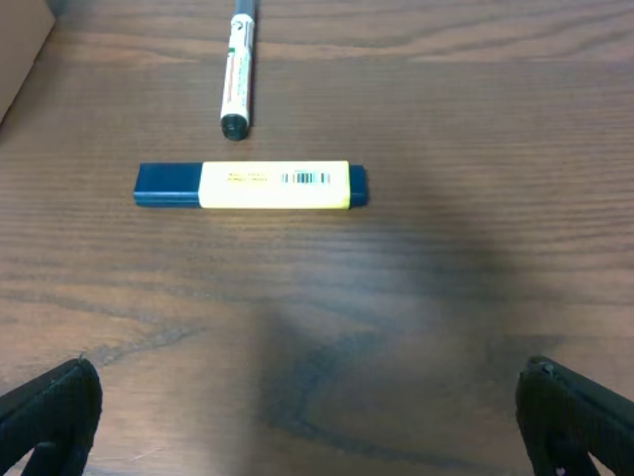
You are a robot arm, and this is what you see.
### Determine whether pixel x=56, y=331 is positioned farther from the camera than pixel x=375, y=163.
No.

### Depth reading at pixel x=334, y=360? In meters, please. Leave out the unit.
0.186

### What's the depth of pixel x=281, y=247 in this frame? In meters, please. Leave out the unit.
0.213

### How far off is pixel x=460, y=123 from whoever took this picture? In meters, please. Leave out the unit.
0.252

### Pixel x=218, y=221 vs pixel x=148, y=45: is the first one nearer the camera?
Yes.

